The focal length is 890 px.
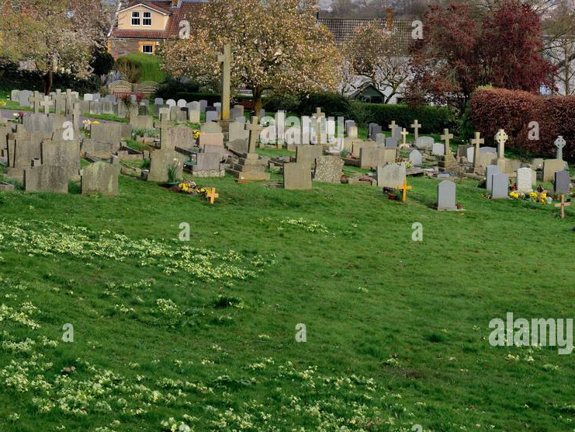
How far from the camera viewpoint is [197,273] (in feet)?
48.1

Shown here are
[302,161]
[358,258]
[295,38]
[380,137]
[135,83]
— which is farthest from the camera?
[135,83]

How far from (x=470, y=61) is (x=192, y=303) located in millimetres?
37367

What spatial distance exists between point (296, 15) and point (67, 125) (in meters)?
23.5

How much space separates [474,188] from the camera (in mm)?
26859

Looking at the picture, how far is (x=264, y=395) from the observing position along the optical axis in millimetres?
9475

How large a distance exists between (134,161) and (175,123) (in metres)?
7.84

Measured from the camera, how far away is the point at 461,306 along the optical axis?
47.7 feet

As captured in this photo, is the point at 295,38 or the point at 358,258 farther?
the point at 295,38

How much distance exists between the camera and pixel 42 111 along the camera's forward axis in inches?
1359

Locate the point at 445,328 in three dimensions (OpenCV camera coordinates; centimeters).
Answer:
(233, 165, 1314)

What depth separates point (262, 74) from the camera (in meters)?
45.5

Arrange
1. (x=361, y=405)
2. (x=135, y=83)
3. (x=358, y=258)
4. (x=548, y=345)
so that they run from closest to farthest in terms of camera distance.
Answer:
(x=361, y=405), (x=548, y=345), (x=358, y=258), (x=135, y=83)

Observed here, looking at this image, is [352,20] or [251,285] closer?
[251,285]

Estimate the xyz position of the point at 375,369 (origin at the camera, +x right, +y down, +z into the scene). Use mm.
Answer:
(1085, 1873, 10947)

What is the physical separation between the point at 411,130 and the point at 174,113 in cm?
1493

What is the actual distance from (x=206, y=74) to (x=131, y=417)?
131 feet

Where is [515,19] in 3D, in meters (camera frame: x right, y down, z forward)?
(11.96, -10.31, 45.75)

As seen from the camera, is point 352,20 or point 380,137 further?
point 352,20

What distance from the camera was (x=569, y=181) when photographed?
88.2 ft

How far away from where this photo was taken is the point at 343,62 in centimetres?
5383

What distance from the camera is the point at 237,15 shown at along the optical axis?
46599mm

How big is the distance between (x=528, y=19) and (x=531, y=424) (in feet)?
130
